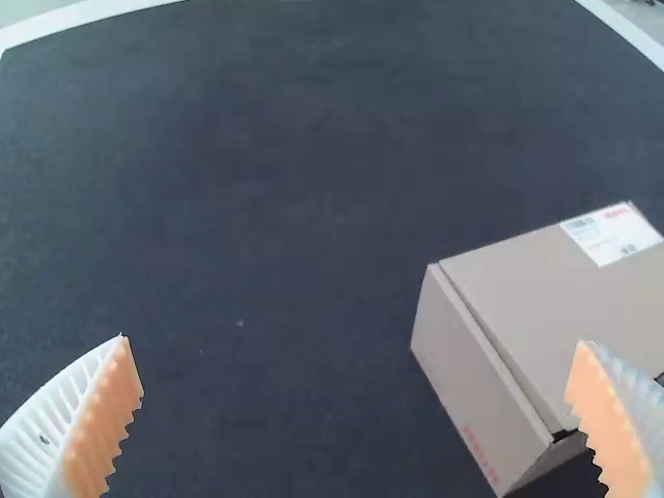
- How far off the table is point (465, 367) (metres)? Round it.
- 0.06 meters
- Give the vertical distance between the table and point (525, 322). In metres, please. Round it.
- 0.10 meters
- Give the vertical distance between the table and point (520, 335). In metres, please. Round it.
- 0.10 meters
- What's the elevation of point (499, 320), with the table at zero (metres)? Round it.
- 0.09 meters
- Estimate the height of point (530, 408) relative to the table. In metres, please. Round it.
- 0.09 meters
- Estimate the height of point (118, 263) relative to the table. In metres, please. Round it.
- 0.00 meters
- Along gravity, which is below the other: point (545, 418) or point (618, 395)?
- point (545, 418)
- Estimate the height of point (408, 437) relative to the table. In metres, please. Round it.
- 0.00 meters
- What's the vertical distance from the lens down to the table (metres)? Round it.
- 0.33 meters
